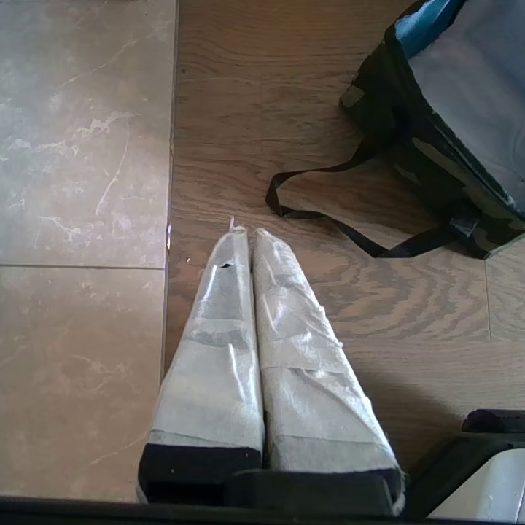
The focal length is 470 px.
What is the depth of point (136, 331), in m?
0.645
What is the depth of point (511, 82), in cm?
65.5
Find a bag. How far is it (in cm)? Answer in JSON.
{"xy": [493, 100], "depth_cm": 67.2}
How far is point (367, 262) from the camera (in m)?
0.654
